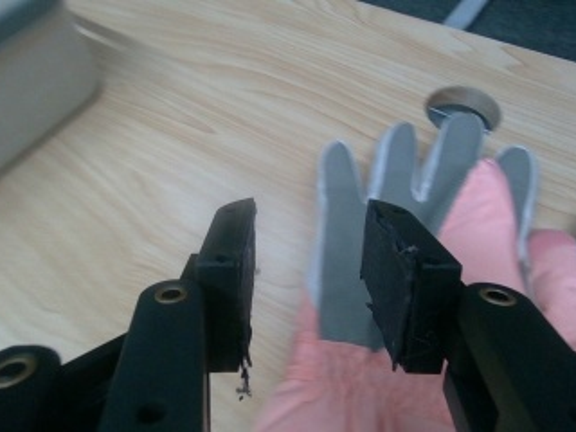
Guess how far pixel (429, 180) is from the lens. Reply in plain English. Along the camera's viewing axis, pixel (429, 180) is 20.9 centimetres out.
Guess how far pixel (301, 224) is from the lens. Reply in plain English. Along the camera's viewing axis, pixel (301, 224) is 23.6 centimetres out.
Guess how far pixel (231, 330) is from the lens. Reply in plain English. Along the camera's viewing axis, pixel (231, 330) is 7.8 centimetres out.
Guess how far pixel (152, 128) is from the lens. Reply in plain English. Along the camera's viewing axis, pixel (152, 128) is 28.6 centimetres out.
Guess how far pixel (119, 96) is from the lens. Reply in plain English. Along the camera's viewing axis, pixel (119, 96) is 30.7 centimetres out.
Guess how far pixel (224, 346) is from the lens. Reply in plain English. Along the camera's viewing axis, pixel (224, 346) is 7.9 centimetres out.
